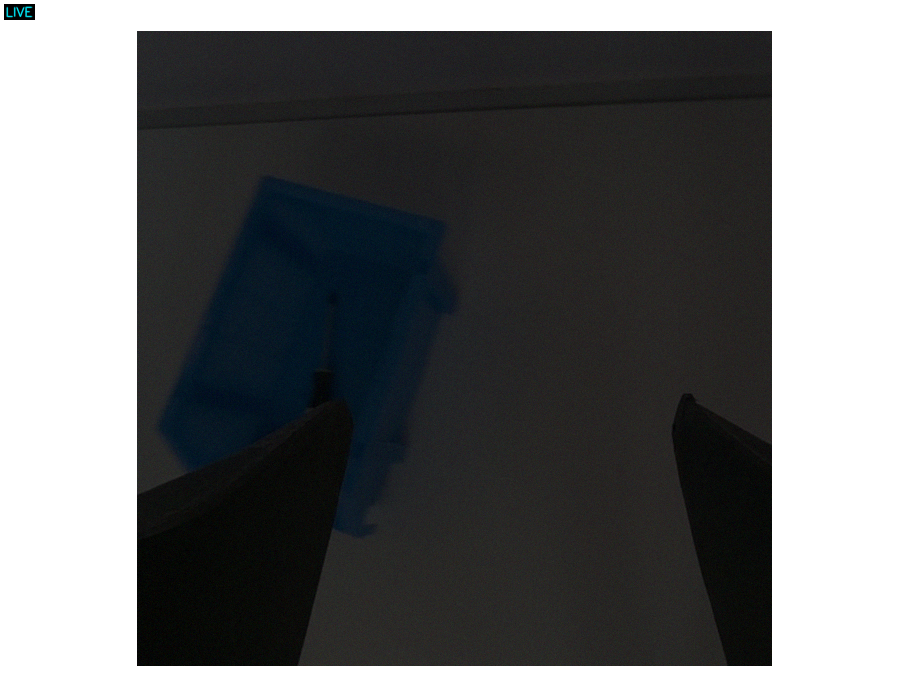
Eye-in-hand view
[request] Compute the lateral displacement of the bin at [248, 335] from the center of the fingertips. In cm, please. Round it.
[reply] Something like 21 cm to the left.
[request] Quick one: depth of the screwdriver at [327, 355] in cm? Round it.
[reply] Somewhere near 51 cm.
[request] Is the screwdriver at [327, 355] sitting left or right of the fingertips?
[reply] Left!
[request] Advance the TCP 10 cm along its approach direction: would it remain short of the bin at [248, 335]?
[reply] Yes
